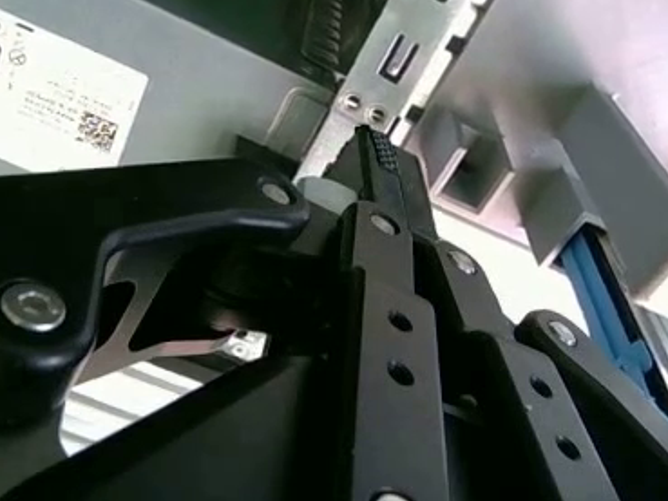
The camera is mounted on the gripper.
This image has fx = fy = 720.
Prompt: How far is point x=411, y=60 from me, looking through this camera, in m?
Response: Roughly 0.168 m.

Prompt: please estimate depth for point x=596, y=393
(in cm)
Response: Roughly 10.6 cm.

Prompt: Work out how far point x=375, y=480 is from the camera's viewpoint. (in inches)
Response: Roughly 2.7 in.

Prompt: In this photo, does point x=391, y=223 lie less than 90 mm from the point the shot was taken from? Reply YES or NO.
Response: NO.

